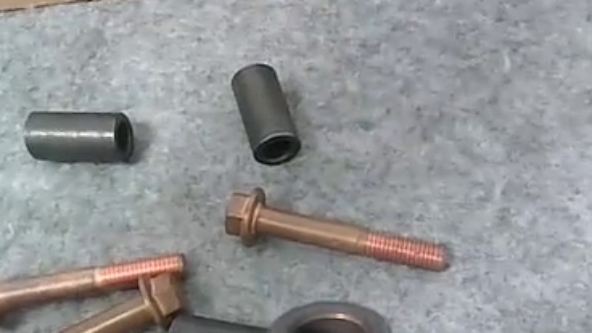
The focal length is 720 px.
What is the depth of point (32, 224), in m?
0.265
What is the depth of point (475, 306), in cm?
24.2
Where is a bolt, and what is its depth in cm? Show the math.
Pixel: (250, 216)
Edge pixels: (225, 213), (421, 240)
Apparent size = sqrt((421 - 225)^2 + (240 - 213)^2) = 198 px
True size: about 6.7 cm
Distance from the camera = focal length * true size / apparent size = 720 * 6.7 / 198 = 24.4 cm
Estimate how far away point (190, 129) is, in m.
0.278
